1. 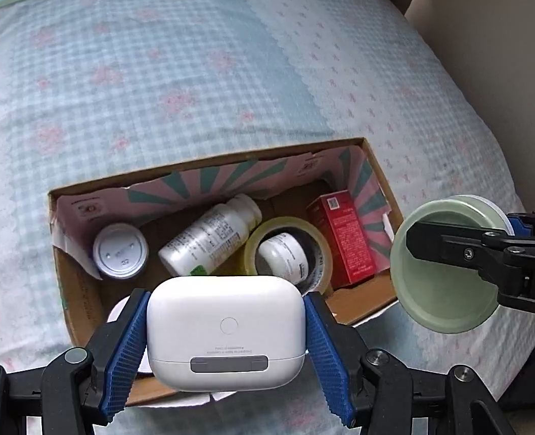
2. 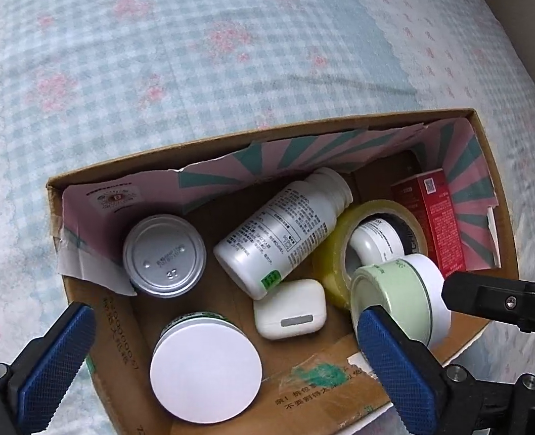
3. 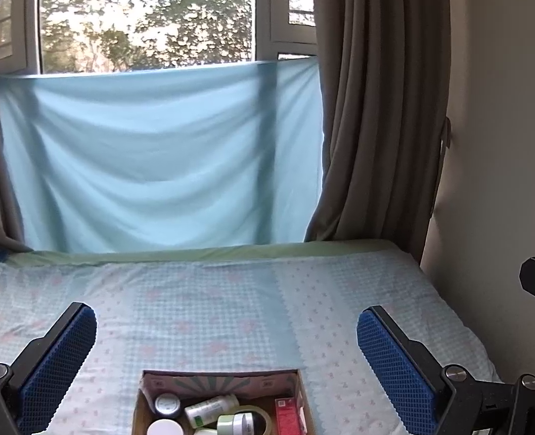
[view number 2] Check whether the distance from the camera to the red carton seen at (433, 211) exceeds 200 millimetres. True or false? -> True.
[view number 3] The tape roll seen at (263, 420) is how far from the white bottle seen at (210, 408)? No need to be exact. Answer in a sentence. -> The 3D distance between the white bottle seen at (210, 408) and the tape roll seen at (263, 420) comes to 104 millimetres.
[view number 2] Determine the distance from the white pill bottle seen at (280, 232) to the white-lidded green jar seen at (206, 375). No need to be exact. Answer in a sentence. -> The vector from the white pill bottle seen at (280, 232) to the white-lidded green jar seen at (206, 375) has a length of 101 millimetres.
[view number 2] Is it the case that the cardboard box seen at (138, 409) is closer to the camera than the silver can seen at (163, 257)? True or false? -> True.
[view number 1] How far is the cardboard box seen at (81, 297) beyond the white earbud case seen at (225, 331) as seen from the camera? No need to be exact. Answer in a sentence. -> The distance from the camera to the cardboard box seen at (81, 297) minus the distance to the white earbud case seen at (225, 331) comes out to 110 millimetres.
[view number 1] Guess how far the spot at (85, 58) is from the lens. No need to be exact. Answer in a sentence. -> The camera is separated from the spot at (85, 58) by 347 millimetres.
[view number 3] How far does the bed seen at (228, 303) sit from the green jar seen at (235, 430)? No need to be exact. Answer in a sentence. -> In the real scene, the green jar seen at (235, 430) and the bed seen at (228, 303) are separated by 434 millimetres, point to point.
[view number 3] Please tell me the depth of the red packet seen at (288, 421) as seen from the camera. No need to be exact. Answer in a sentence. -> The range from the camera to the red packet seen at (288, 421) is 513 millimetres.
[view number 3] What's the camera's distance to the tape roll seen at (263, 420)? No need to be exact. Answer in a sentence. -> The camera depth at the tape roll seen at (263, 420) is 513 millimetres.
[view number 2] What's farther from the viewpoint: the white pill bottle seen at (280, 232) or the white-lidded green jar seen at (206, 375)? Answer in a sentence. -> Between the white pill bottle seen at (280, 232) and the white-lidded green jar seen at (206, 375), the object deeper in the scene is the white pill bottle.
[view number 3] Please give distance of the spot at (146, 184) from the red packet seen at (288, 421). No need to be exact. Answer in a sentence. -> The estimated distance from the red packet seen at (288, 421) to the spot at (146, 184) is 962 millimetres.
